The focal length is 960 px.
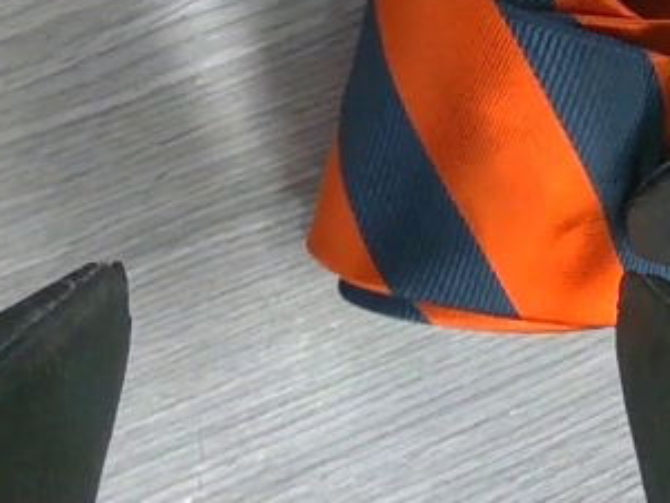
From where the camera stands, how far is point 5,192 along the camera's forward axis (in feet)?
0.651

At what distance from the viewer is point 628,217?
0.174 metres

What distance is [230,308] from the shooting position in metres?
0.217

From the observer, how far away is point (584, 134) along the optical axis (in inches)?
6.55

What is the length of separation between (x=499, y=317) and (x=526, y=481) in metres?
0.086

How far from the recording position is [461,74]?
0.166 m

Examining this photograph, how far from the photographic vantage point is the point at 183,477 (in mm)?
226

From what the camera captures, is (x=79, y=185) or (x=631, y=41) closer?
(x=631, y=41)

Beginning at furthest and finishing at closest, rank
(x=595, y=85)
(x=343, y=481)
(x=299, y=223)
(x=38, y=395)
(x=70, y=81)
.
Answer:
(x=343, y=481) → (x=299, y=223) → (x=70, y=81) → (x=595, y=85) → (x=38, y=395)

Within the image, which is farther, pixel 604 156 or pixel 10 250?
pixel 10 250

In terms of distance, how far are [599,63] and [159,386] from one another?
0.119 metres

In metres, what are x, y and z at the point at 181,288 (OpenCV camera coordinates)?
(-0.033, 0.008, 0.213)

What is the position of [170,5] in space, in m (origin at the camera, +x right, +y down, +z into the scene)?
(-0.034, -0.050, 0.195)

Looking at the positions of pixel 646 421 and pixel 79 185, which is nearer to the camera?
pixel 646 421

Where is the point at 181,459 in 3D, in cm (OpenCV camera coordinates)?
(-3.4, 4.7, 22.4)

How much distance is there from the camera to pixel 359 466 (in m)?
0.236

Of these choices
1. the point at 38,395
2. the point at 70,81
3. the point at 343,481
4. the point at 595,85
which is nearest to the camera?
the point at 38,395

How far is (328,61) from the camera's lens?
8.11 inches

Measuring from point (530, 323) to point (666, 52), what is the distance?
56 millimetres

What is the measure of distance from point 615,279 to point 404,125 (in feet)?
0.164

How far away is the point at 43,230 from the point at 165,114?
0.114 feet

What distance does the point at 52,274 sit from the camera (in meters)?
0.206
